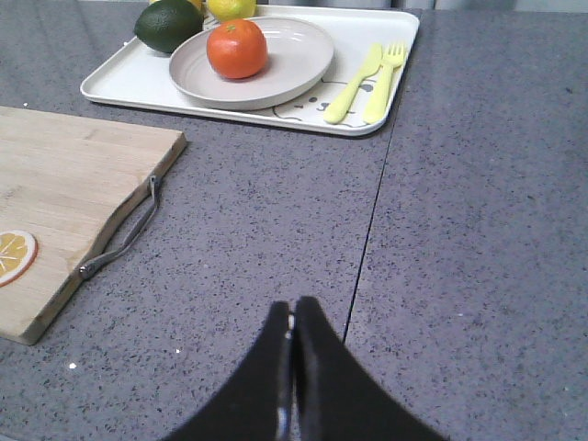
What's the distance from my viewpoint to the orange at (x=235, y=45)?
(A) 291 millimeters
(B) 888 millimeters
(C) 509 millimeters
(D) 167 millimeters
(C)
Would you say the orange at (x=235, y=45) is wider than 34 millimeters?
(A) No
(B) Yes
(B)
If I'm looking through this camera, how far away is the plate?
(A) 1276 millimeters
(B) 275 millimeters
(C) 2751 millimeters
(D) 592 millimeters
(D)
